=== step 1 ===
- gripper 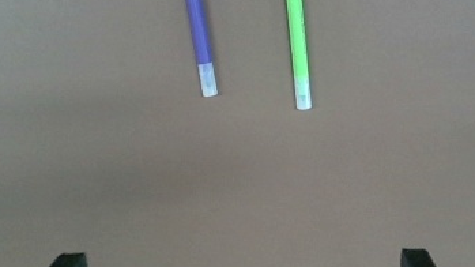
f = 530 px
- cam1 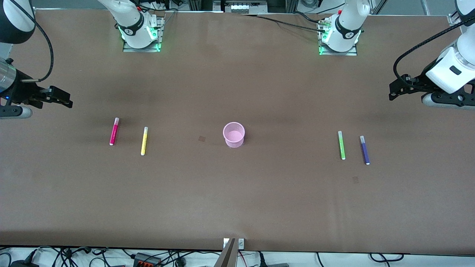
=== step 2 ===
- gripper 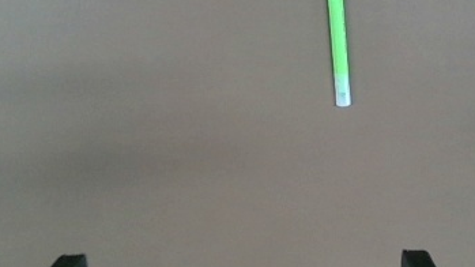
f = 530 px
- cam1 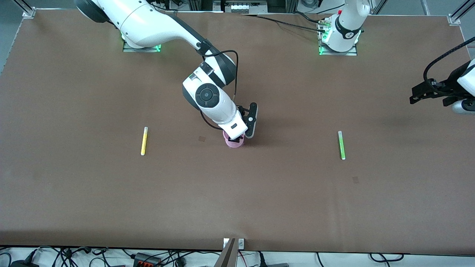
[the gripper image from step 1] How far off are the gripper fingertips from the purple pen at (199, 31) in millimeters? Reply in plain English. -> 406 mm from the fingertips.
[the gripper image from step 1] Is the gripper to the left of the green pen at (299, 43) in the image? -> Yes.
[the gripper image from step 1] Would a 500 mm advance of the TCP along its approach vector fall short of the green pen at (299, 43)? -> No.
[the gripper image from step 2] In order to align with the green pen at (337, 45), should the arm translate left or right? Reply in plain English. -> Right.
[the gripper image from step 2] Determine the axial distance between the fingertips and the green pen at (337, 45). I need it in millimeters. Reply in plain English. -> 409 mm in the pointing direction.
